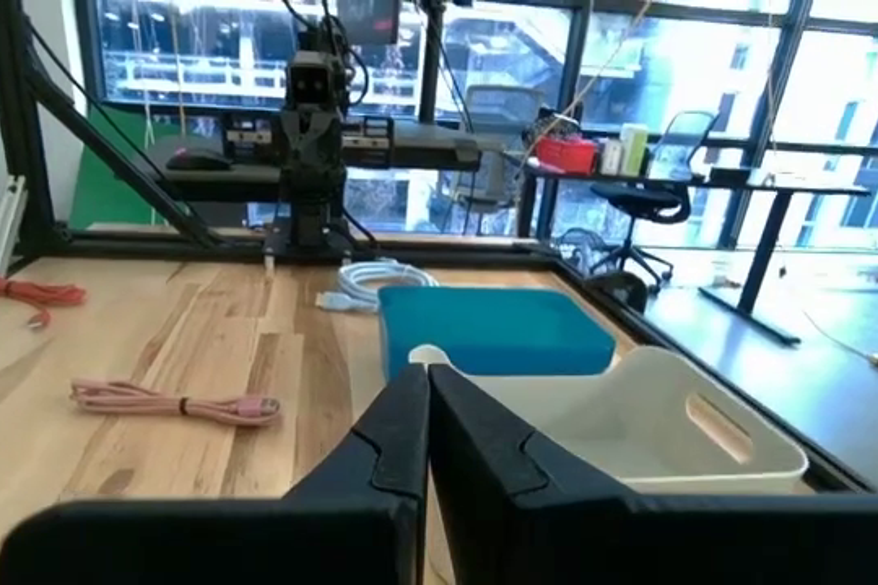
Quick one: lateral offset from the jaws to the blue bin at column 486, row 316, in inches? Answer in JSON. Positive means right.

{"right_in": 3.5}

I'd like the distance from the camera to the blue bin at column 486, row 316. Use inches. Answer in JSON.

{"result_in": 20.1}

